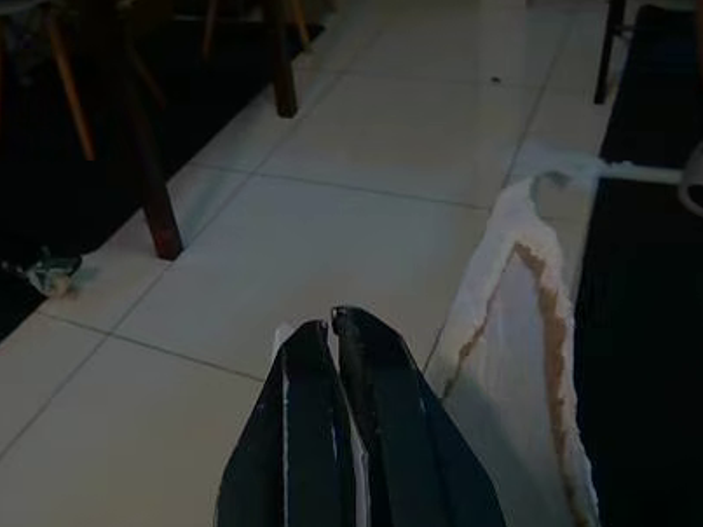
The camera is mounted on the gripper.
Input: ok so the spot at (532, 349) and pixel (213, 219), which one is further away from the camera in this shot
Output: pixel (213, 219)
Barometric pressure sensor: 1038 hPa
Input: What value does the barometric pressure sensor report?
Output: 1038 hPa
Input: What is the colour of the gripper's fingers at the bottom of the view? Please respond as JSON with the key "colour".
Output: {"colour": "black"}
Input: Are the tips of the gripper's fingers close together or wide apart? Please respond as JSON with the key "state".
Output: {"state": "close together"}
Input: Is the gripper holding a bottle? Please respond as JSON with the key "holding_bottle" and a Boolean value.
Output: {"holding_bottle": false}
